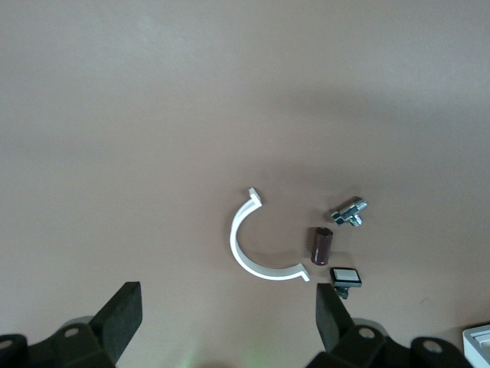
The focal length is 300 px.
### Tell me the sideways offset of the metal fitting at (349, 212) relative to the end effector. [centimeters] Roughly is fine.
right: 18

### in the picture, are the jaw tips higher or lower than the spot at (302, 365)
higher

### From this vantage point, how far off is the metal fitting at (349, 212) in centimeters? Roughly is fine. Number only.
49

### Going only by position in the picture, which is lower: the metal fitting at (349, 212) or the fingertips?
the fingertips

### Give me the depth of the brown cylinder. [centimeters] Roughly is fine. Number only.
50

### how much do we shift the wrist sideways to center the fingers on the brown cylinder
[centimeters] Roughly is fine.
right: 14

